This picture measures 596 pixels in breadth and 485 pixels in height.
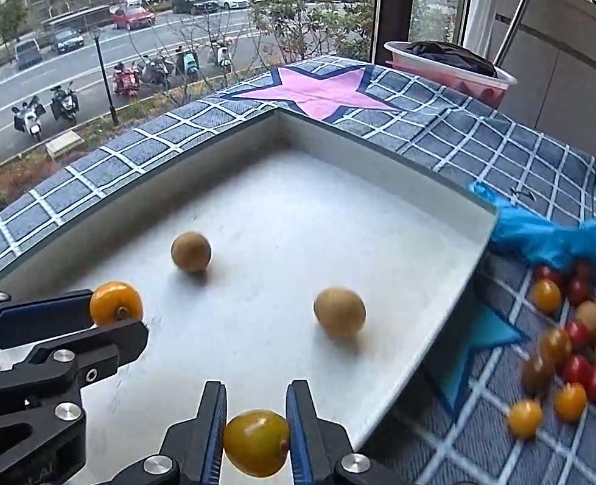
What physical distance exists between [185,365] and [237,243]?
0.090 m

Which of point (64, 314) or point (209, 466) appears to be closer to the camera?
point (209, 466)

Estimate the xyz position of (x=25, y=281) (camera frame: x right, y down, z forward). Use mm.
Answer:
(-168, 18, 187)

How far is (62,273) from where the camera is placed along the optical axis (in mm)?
210

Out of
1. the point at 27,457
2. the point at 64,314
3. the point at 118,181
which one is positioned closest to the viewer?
the point at 27,457

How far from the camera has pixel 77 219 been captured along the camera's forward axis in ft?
0.685

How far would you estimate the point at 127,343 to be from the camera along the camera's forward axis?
4.99 inches

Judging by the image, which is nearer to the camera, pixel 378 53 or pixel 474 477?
pixel 474 477

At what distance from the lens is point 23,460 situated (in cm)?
5.2

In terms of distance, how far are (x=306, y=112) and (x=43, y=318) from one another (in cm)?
33.8

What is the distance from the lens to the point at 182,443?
0.081 metres

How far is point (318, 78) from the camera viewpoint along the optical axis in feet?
1.571

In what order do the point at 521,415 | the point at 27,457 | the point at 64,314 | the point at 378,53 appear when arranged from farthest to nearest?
the point at 378,53 > the point at 521,415 > the point at 64,314 > the point at 27,457

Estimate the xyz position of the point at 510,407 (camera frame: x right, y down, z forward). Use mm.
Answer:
(121, 84, 168)

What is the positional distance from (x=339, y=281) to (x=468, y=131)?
29.7 centimetres

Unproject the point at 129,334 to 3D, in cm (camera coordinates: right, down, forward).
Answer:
(-6.3, 3.3, 12.8)

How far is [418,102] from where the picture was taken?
0.450 metres

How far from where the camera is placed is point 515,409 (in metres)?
0.158

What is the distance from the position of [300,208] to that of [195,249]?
0.090m

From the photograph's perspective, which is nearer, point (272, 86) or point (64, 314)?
point (64, 314)

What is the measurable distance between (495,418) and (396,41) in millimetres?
1200

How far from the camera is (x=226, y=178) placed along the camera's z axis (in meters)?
0.292

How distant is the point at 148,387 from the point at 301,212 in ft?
0.509
